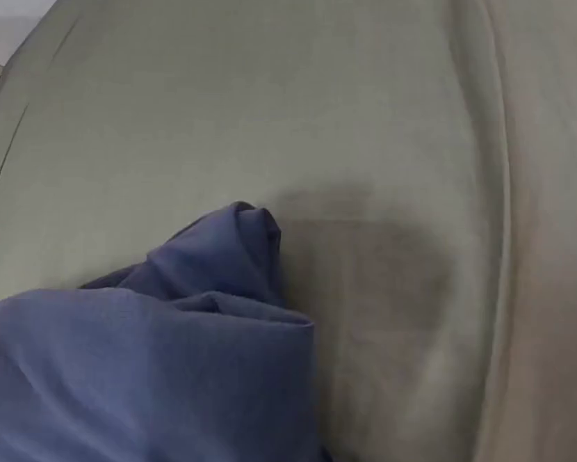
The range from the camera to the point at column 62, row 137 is 0.294 m.
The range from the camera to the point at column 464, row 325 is 0.094 m.
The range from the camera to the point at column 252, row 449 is 0.095 m.
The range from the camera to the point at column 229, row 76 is 0.194 m.
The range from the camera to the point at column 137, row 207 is 0.188 m.
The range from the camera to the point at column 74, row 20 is 0.512 m.
